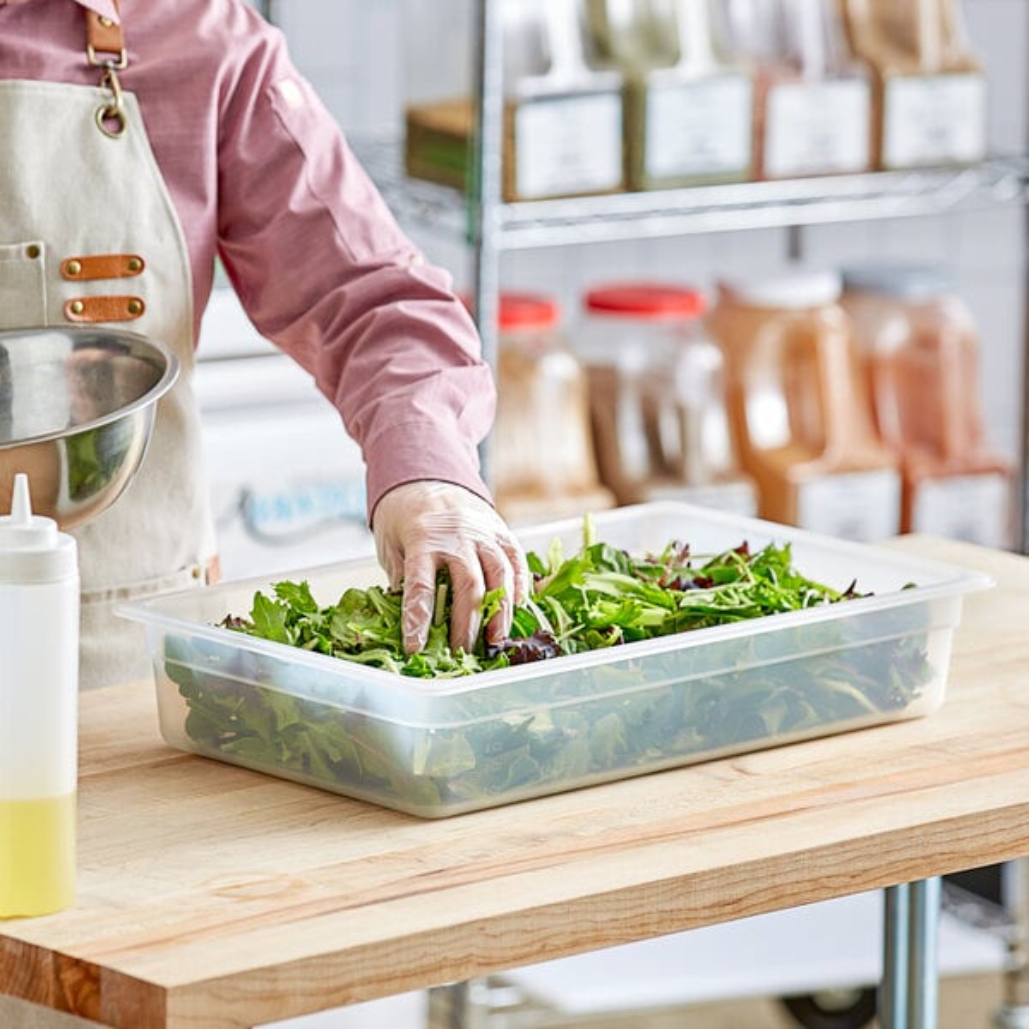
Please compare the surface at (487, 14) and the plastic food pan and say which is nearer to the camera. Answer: the plastic food pan
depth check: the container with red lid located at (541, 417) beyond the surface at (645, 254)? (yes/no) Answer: no
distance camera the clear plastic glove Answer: 2.34 meters
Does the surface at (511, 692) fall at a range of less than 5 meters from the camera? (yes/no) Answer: yes
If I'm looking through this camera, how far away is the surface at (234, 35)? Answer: 2.63 meters
